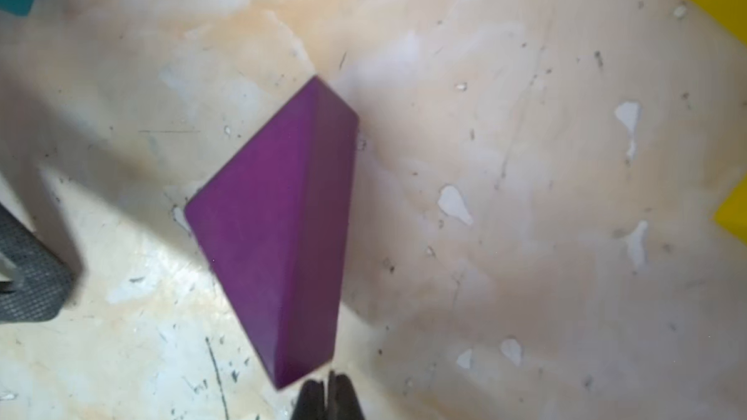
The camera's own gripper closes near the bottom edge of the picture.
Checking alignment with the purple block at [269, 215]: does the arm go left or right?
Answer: left
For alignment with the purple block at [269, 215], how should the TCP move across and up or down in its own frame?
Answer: left: 1.2 cm, up: 4.0 cm
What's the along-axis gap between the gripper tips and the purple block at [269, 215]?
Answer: 1.0 cm
